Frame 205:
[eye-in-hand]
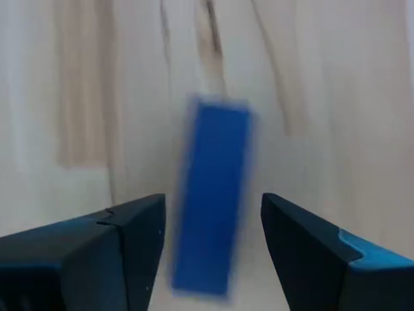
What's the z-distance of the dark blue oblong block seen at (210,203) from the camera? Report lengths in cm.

11.8

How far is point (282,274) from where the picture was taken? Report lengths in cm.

8.9

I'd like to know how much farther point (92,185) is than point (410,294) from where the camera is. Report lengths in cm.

7.8

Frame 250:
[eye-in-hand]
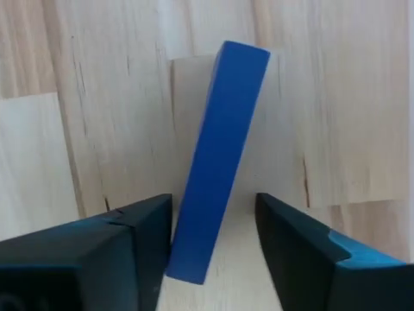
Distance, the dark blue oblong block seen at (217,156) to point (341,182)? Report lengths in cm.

5.4

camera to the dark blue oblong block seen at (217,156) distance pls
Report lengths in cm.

8.7

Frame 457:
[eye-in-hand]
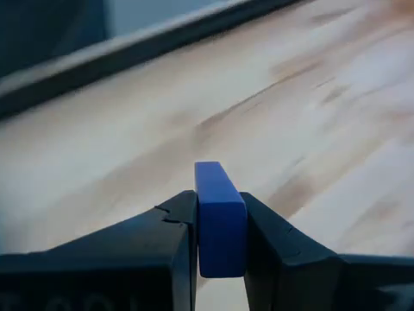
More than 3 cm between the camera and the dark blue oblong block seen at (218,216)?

yes

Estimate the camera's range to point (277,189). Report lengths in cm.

29.2

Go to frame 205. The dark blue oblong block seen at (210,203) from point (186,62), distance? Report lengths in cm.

6.2

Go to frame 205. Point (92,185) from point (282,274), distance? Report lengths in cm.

8.6

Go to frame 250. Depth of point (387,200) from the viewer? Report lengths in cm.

11.1

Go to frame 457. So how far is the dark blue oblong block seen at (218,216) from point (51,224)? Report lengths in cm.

20.6

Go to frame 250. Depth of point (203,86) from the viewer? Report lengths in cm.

10.5

